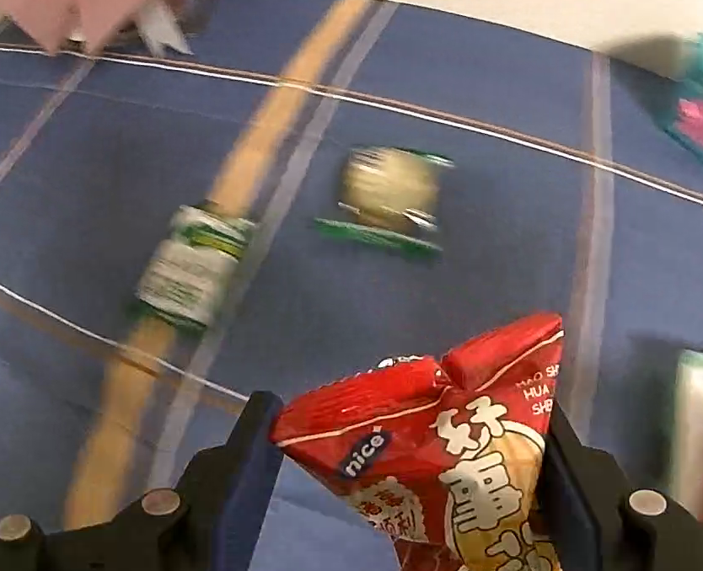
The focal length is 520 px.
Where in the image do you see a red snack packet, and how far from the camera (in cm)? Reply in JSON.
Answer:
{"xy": [469, 502], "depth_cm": 8.8}

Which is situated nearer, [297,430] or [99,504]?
[297,430]

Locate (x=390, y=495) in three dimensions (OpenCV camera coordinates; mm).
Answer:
(7, 41, 94)

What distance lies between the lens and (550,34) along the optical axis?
0.40 meters

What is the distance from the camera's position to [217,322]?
0.27 meters

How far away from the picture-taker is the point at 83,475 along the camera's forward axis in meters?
0.23

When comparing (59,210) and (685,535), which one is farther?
(59,210)

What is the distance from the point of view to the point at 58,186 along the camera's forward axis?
1.032ft

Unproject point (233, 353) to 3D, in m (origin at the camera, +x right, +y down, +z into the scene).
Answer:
(-0.061, 0.035, 0.260)

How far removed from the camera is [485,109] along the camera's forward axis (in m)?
0.35

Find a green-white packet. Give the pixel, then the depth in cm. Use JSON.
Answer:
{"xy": [195, 266], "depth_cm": 25.7}

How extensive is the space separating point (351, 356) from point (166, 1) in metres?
0.29

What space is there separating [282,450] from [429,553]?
38mm

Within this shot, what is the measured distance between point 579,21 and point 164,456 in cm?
45.4

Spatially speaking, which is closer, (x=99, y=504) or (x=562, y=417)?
(x=562, y=417)

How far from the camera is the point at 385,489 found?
0.308 ft

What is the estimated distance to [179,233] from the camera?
10.41 inches

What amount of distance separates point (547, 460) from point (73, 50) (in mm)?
487

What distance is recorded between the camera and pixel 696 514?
0.691 ft

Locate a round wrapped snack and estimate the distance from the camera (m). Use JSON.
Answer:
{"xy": [389, 203], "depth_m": 0.284}
